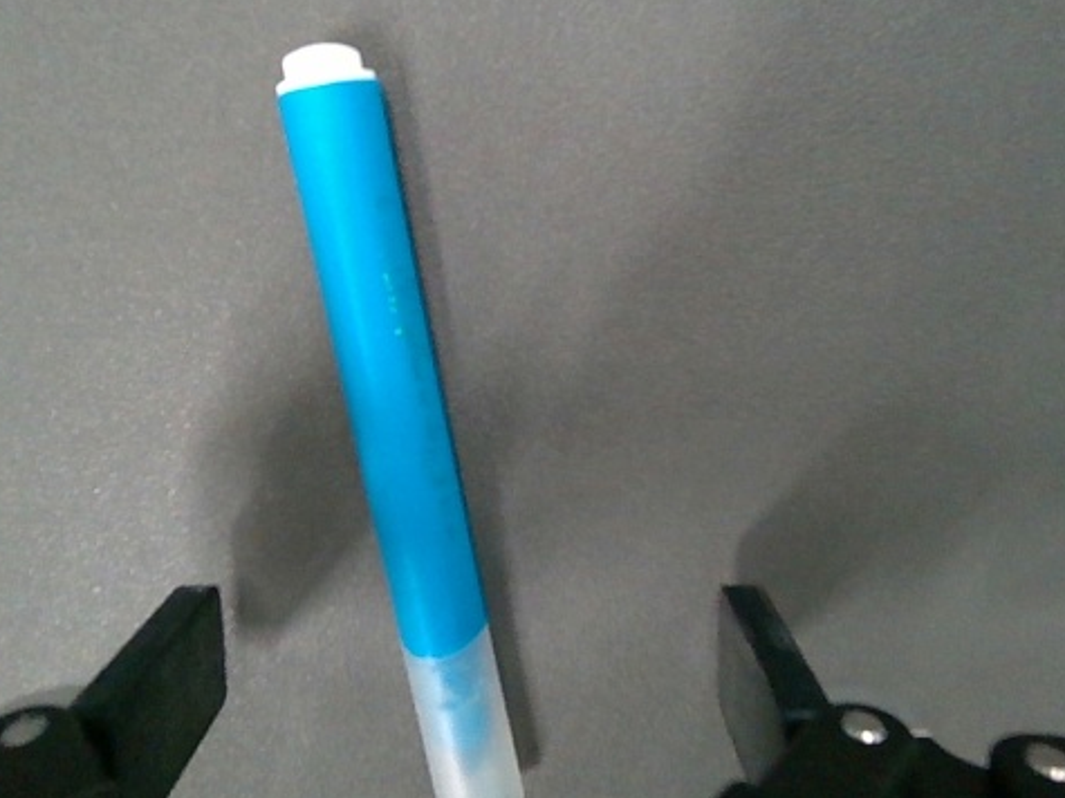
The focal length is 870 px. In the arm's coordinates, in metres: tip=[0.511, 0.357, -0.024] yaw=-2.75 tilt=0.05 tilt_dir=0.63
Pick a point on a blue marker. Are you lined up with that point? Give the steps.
Blue marker: pixel (332, 101)
Where the gripper would land: (453, 628)
Error right in the picture: about -0.013 m
Error up in the picture: about 0.095 m
Picture right, in the arm's axes = (cos(yaw), sin(yaw)) = (cos(-2.75), sin(-2.75)) = (-0.924, -0.382)
Picture up, in the arm's axes = (-sin(yaw), cos(yaw)) = (0.382, -0.924)
Move = error right * picture right + error up * picture up = -0.013 * (-0.924, -0.382) + 0.095 * (0.382, -0.924) = (0.048, -0.083) m
New position = tip + move = (0.511, 0.357) + (0.048, -0.083) = (0.559, 0.274) m
Length of the move = sqrt(0.048^2 + (-0.083)^2) = 0.096 m
Lined up (within 0.02 m)? 0.096 >= 0.02, so no
